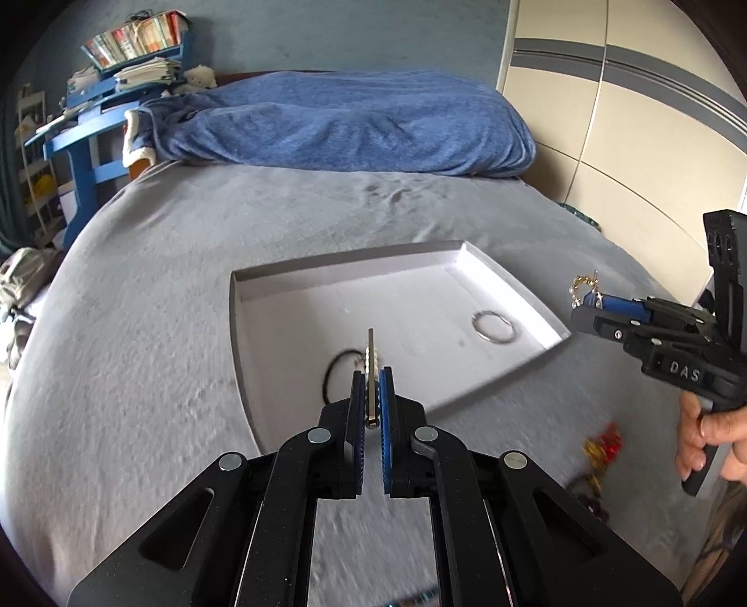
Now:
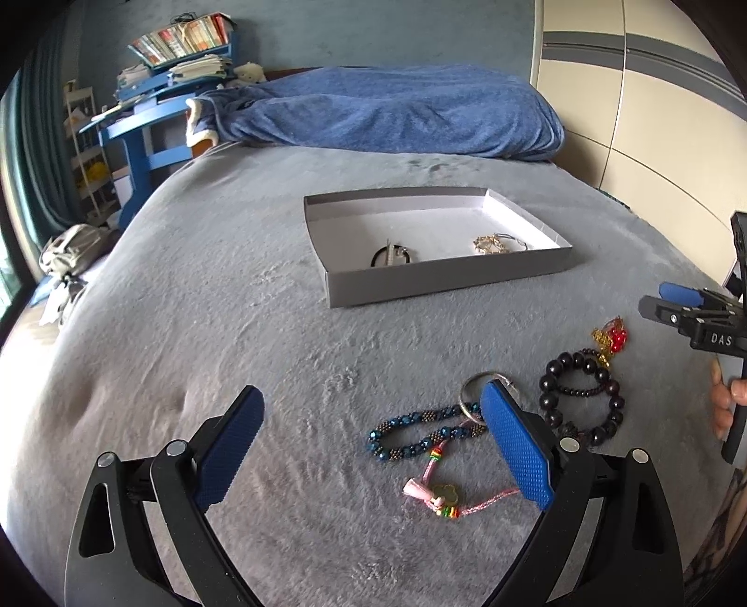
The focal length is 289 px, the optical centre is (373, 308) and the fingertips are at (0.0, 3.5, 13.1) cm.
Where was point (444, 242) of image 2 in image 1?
[414, 332]
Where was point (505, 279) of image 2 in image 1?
[491, 393]
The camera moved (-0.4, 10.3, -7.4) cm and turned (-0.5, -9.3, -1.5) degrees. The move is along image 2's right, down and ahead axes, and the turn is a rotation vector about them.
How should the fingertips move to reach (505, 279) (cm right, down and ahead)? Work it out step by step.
Match in image 1: (491, 393)
Lens distortion: too large to triangulate
Depth by eye ≈ 27.8 cm
Right of the camera ≈ 13.7 cm
Down from the camera ≈ -3.0 cm
From the fingertips = (right, down, depth) - fingertips = (13.7, -3.0, 27.8) - (0.0, 3.5, 13.1) = (13.7, -6.5, 14.7) cm
Between the fingers? no
